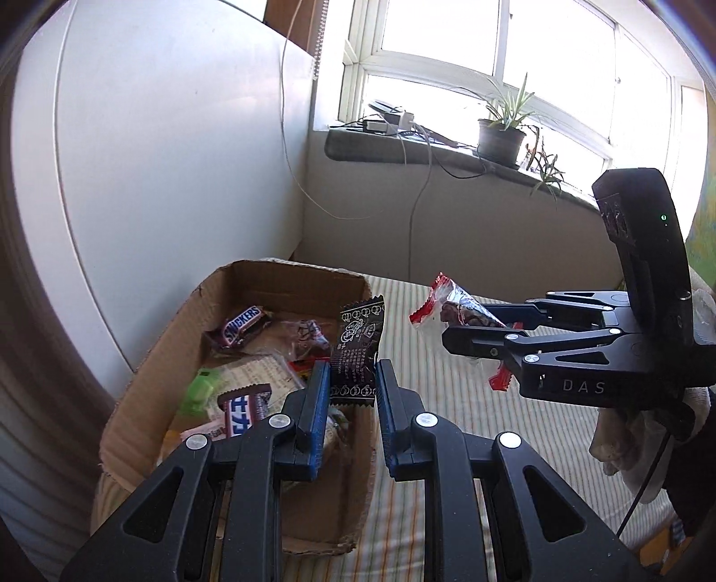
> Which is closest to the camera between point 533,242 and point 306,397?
point 306,397
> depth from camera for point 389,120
63.2 centimetres
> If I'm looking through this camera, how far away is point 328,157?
62.7 centimetres
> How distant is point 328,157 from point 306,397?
66.2 centimetres
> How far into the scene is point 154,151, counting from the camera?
17.3 centimetres
